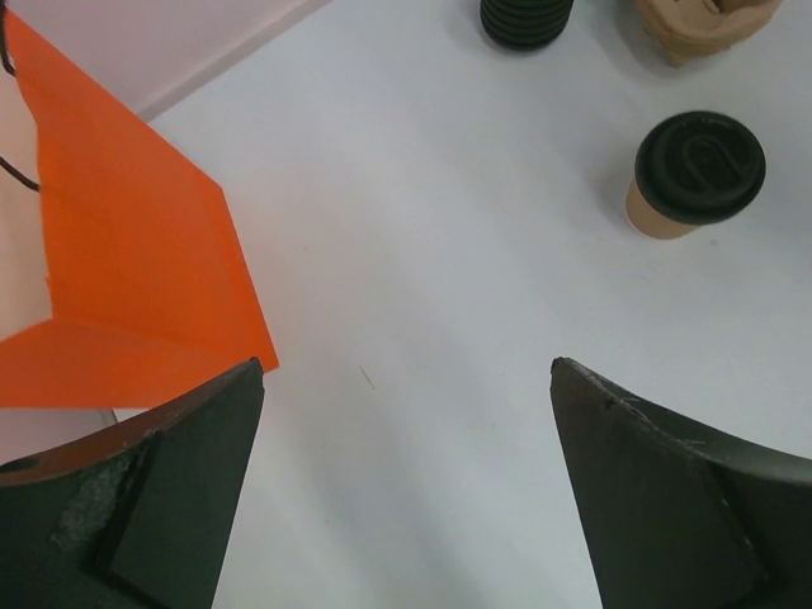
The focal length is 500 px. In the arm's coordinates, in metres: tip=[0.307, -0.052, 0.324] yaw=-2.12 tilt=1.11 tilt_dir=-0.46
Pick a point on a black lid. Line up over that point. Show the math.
Black lid: at (700, 170)
Where the gripper would land: (468, 402)
Offset right in the picture ~ 0.179 m
Offset up in the picture ~ 0.160 m
Picture right, in the arm's axes = (cos(yaw), sin(yaw)) = (cos(-2.12), sin(-2.12)) = (-0.522, -0.853)
Picture up, in the arm's axes = (-sin(yaw), cos(yaw)) = (0.853, -0.522)
Move = offset right * picture right + offset up * picture up = 0.179 * (-0.522, -0.853) + 0.160 * (0.853, -0.522) = (0.043, -0.236) m
Target = tip + move = (0.307, -0.052) + (0.043, -0.236) = (0.350, -0.288) m
Distance to move = sqrt(0.043**2 + (-0.236)**2) = 0.240 m
Lined up already (within 0.02 m)? 0.240 >= 0.02, so no
